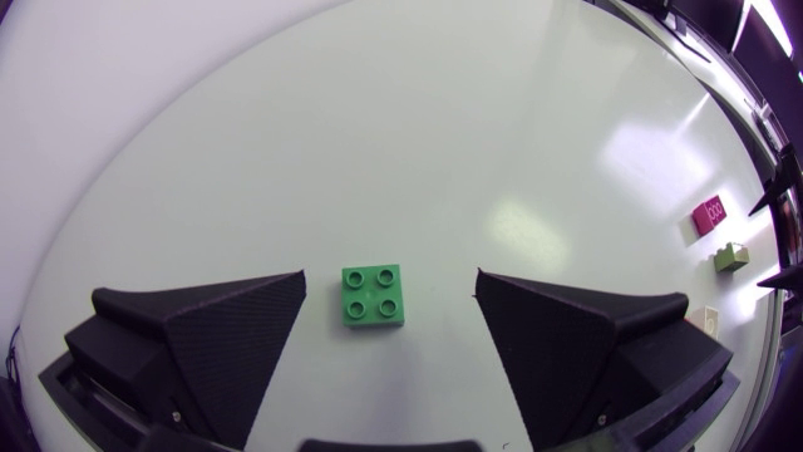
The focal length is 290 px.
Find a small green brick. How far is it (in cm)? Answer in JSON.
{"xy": [372, 301], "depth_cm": 14.0}
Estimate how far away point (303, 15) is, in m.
0.351
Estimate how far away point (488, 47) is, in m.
0.285
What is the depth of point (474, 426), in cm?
11.8
